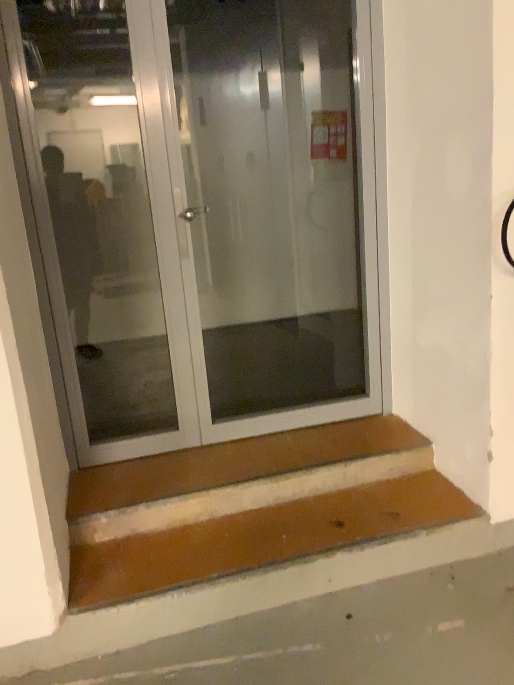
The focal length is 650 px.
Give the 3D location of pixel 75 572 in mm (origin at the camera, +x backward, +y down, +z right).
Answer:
(-2305, 814, -644)

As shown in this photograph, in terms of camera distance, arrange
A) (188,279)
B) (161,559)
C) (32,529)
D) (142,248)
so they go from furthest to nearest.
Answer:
(142,248), (188,279), (161,559), (32,529)

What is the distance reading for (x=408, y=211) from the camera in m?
2.75

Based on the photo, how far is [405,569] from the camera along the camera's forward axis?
242 centimetres

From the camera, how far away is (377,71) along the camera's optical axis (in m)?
2.70

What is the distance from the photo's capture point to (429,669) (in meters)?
1.96

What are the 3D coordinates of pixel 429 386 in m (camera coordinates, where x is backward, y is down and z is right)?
(-2.79, 0.19, 0.74)

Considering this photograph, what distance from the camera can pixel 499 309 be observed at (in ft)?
7.47

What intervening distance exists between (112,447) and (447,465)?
4.77 feet

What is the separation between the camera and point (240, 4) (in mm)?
4606

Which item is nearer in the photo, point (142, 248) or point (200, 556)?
point (200, 556)

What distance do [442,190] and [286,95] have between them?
109 inches

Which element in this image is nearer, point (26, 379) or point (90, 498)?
point (26, 379)

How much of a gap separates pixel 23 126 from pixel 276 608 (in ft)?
6.53

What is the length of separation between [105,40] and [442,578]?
3.95 metres

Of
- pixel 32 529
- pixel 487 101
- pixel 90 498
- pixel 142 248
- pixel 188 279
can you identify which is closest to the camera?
pixel 32 529

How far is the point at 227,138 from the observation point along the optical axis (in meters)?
4.82

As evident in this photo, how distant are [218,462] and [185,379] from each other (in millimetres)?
402

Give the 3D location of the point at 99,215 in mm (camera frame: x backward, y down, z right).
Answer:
(-4718, -930, -1145)

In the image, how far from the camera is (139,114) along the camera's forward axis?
259 centimetres

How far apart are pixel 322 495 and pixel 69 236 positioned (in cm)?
288

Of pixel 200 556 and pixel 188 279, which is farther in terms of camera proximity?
pixel 188 279

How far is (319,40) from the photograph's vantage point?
4.81 metres
